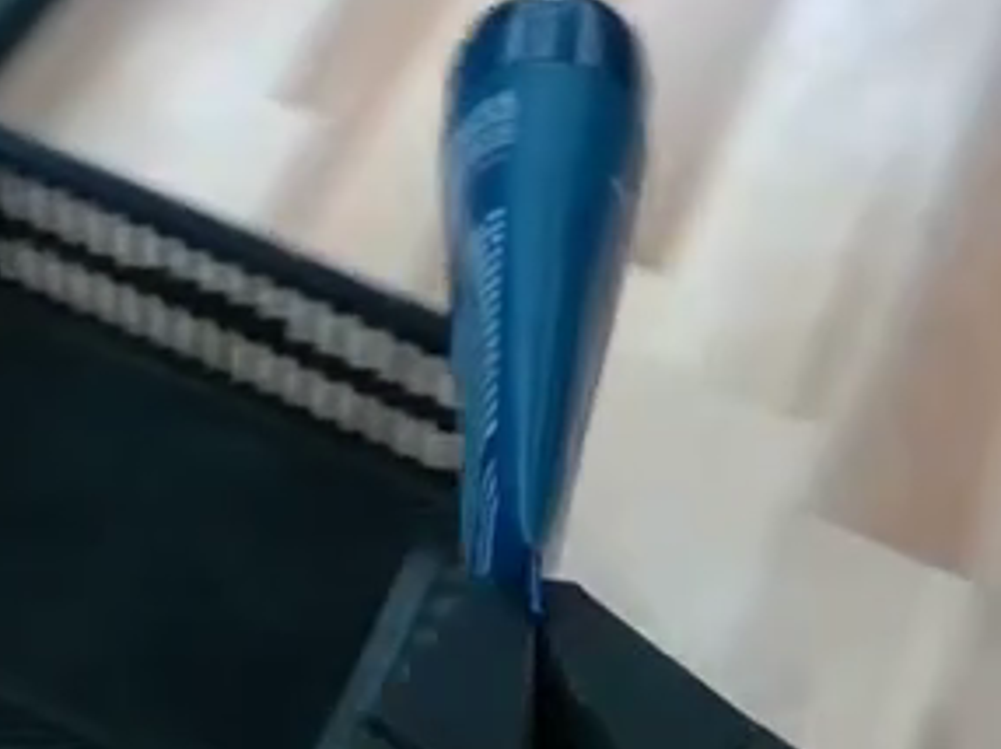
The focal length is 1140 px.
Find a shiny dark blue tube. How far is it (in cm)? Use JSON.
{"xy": [537, 257], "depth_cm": 12.0}
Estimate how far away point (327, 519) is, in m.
0.256
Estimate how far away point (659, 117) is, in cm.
30.6
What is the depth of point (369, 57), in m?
0.309
